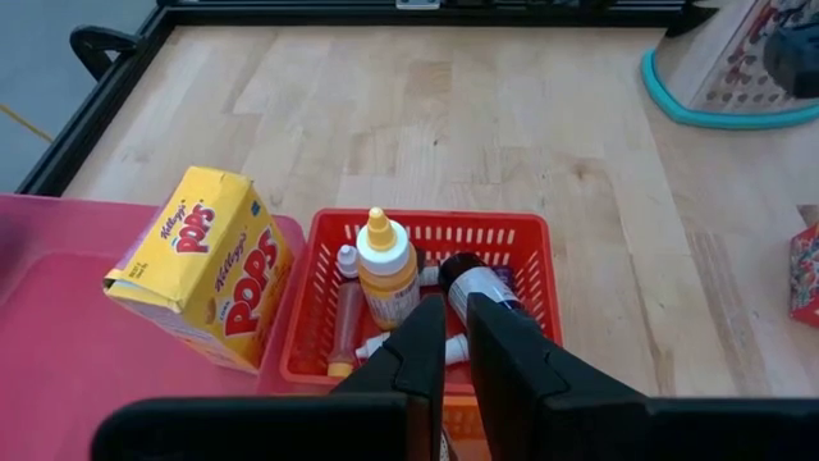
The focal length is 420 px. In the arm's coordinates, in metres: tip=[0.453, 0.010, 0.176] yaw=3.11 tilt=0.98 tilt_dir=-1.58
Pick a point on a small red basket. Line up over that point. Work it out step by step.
Small red basket: pixel (422, 224)
Spot straight below the gripper: (439, 435)
Gap right in the picture ~ -0.008 m
Gap up in the picture ~ 0.119 m
Picture right, in the arm's axes = (cos(yaw), sin(yaw)) = (cos(3.11), sin(3.11)) = (-1.000, 0.032)
Picture up, in the arm's axes = (-sin(yaw), cos(yaw)) = (-0.032, -1.000)
Move = gap right * picture right + gap up * picture up = -0.008 * (-1.000, 0.032) + 0.119 * (-0.032, -1.000) = (0.004, -0.119) m
Target = tip + move = (0.453, 0.010) + (0.004, -0.119) = (0.457, -0.109) m
Distance to move = sqrt(0.004**2 + (-0.119)**2) = 0.119 m
Lined up before moving (within 0.02 m)? 0.119 >= 0.02, so no
